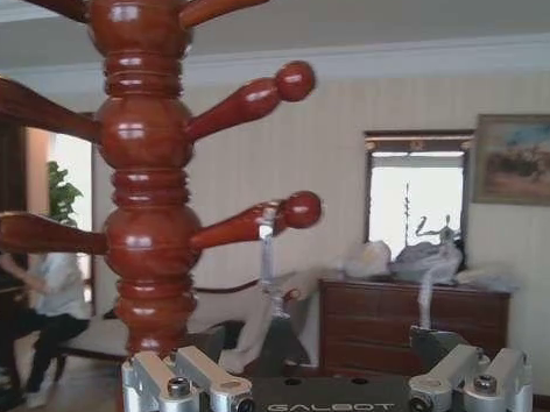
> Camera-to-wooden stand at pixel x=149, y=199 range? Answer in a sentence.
The distance between the camera and the wooden stand at pixel x=149, y=199 comes out to 38 centimeters.
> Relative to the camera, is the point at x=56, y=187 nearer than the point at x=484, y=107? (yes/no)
No.
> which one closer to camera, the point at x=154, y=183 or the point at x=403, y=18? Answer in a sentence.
Between the point at x=154, y=183 and the point at x=403, y=18, the one that comes first in depth is the point at x=154, y=183.
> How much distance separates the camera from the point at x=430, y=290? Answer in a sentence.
The distance between the camera and the point at x=430, y=290 comes out to 275 centimeters.
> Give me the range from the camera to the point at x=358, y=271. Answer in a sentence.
The point at x=358, y=271 sits 303 centimeters from the camera.
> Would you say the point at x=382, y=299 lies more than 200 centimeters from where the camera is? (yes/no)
Yes.
